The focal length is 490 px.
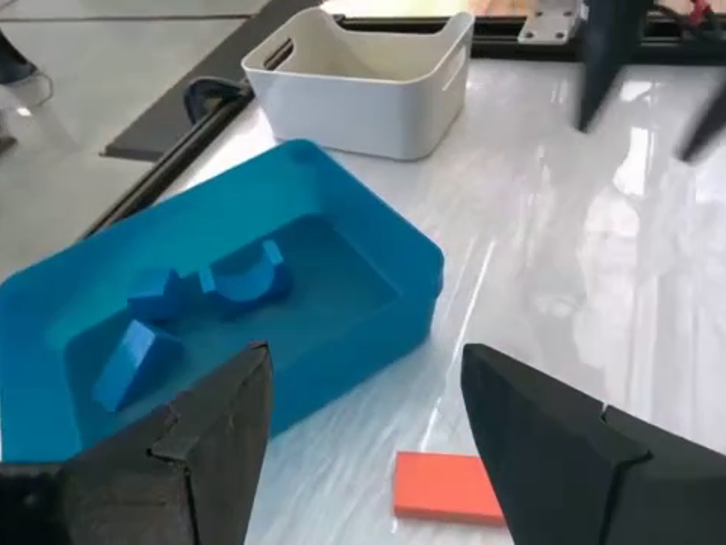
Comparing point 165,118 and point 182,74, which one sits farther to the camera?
point 182,74

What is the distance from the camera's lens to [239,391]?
0.254ft

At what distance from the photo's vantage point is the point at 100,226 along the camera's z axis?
43.8cm

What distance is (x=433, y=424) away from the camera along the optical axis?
288 millimetres

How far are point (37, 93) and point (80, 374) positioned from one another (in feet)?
11.330

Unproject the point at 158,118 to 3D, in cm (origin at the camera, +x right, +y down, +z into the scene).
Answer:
(-106.9, -80.0, 247.5)

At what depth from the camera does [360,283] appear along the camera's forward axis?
365 mm

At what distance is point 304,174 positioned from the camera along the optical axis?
40.0 centimetres

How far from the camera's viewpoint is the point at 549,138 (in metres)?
0.449

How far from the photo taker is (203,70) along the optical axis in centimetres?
275.3

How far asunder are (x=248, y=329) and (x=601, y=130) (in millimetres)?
349

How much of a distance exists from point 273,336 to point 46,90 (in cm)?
350.9

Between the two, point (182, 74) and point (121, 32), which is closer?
point (182, 74)

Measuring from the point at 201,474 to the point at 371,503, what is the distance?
226 mm

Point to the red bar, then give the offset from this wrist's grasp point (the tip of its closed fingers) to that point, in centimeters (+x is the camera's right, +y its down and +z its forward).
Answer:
(448, 491), offset (4.1, 9.0, 13.8)

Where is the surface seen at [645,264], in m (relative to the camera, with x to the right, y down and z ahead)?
(0.190, -0.006, 0.345)

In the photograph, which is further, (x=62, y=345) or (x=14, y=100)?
(x=14, y=100)

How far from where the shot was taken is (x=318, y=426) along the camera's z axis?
0.296 meters
